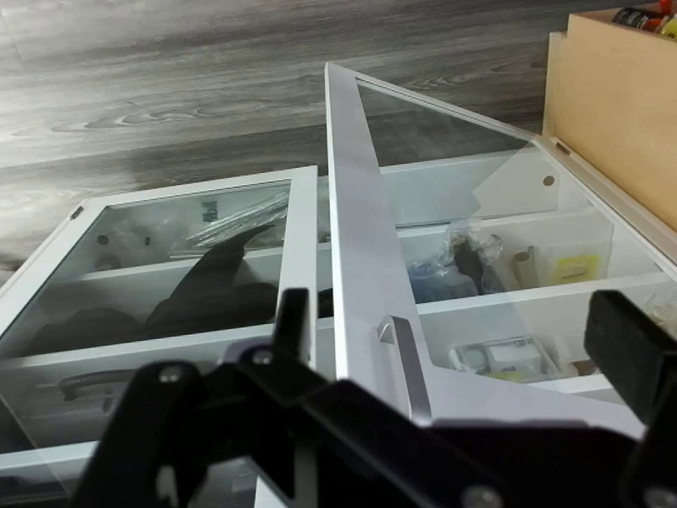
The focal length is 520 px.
<question>I need to know which of the door @ <364, 233> and point <157, 342> is farther from the camera.</question>
<answer>point <157, 342></answer>
<question>I need to know which of point <444, 70> and point <586, 239> is farther from the camera.</question>
<answer>point <444, 70></answer>
<question>I need to know which of point <568, 335> and point <283, 146> is farther from the camera.</question>
<answer>point <283, 146></answer>
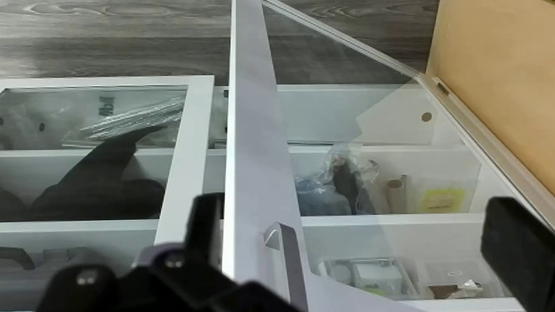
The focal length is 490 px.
<question>I need to know which of the door @ <258, 190> and point <341, 310> is farther from the camera.</question>
<answer>the door @ <258, 190></answer>
<question>I need to know which of point <4, 262> and point <542, 244> is farther from the camera.</question>
<answer>point <4, 262></answer>
<question>I need to know which of point <460, 36> and point <492, 205> is farther from the camera.</question>
<answer>point <460, 36></answer>
